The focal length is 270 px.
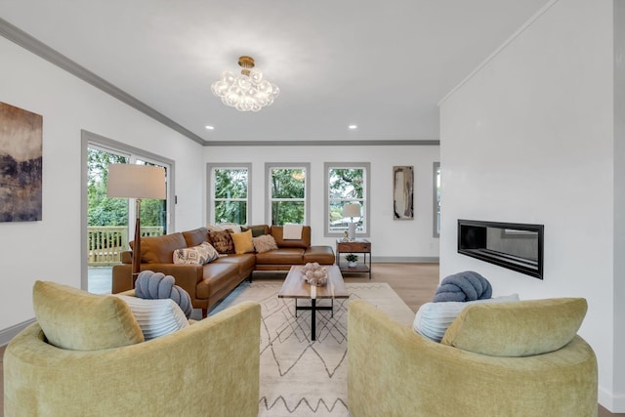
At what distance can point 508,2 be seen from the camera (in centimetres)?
197

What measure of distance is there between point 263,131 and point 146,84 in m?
2.26

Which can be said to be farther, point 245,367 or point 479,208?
point 479,208

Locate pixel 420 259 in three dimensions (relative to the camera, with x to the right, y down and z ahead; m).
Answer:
(2.37, 1.12, 5.93)

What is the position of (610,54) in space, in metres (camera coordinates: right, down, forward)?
(1.76, -0.91, 1.59)

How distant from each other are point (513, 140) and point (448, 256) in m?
1.63

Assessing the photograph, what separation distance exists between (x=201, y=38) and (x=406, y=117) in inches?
130

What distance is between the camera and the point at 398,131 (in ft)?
17.2

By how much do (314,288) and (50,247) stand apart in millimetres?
2645

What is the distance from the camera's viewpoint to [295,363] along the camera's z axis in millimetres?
2094

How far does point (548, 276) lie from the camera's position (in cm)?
199

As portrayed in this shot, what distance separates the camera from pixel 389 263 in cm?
587

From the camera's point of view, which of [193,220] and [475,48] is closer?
[475,48]

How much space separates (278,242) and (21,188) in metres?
3.61

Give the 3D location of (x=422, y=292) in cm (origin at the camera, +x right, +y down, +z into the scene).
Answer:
(158, 121, 389)

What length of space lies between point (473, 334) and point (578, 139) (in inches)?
65.4

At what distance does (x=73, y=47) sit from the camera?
100 inches

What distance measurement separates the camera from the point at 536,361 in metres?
0.96

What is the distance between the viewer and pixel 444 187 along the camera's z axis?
3600mm

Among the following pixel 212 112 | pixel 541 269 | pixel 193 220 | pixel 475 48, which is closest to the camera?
pixel 541 269

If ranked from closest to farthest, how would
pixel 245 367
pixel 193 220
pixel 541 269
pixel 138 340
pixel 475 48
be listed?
pixel 138 340 → pixel 245 367 → pixel 541 269 → pixel 475 48 → pixel 193 220

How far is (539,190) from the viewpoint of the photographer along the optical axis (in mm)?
2076

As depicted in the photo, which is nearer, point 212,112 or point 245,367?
point 245,367
